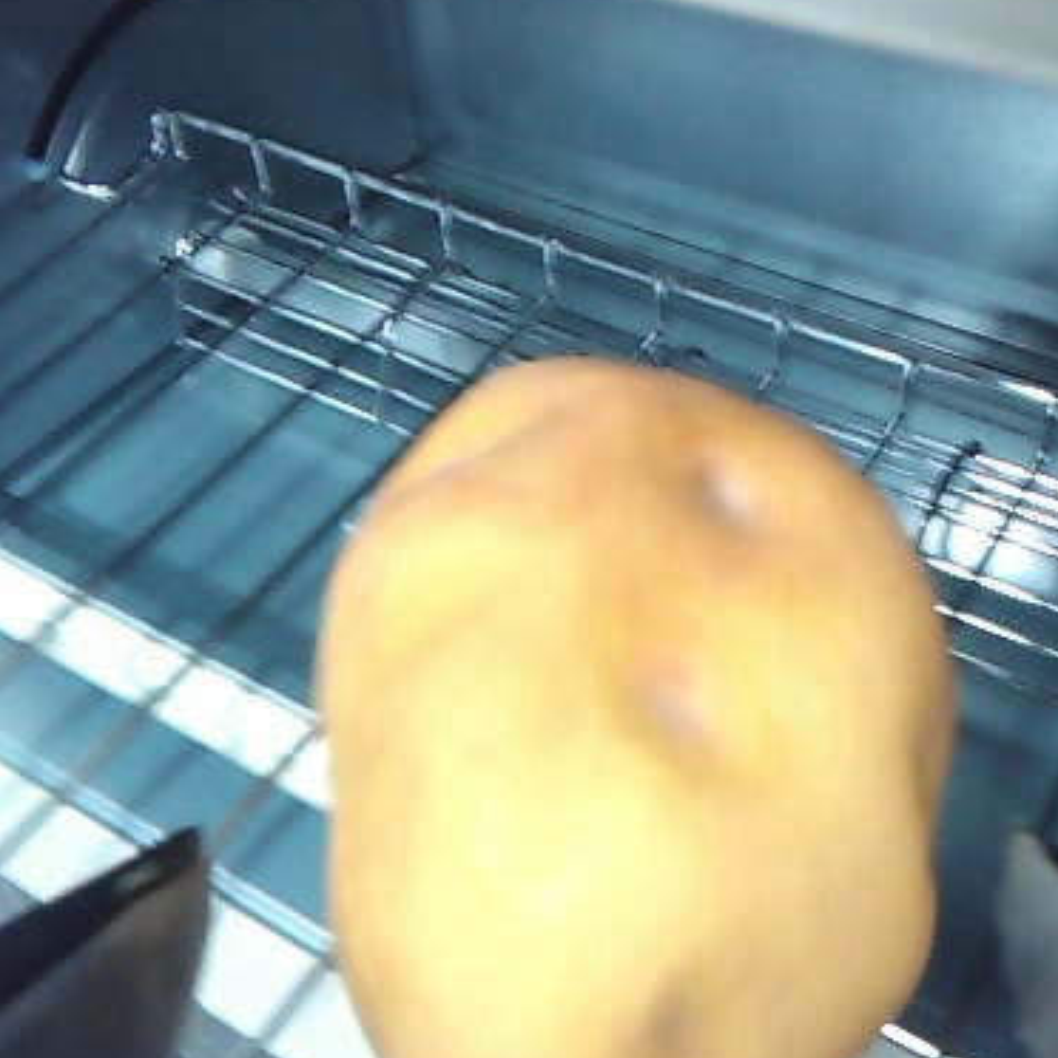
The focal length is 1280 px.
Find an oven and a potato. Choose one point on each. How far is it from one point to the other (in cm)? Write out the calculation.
Oven: pixel (871, 135), depth ≈ 30.3 cm
Potato: pixel (641, 766), depth ≈ 10.9 cm
Offset in the image plane ≈ 13.9 cm
Depth offset = 30.3 − 10.9 = 19.4 cm
Straight-line distance = √(offset in the image plane² + depth offset²) = √(13.9² + 19.4²) = 23.9 cm
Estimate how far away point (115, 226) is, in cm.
29.5
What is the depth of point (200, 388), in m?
0.309
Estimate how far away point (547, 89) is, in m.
0.340
